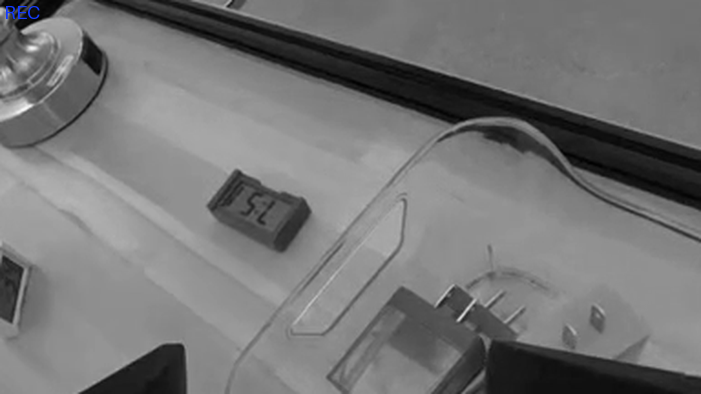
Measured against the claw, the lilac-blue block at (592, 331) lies right.
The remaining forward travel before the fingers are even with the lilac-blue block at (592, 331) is 0.114m.
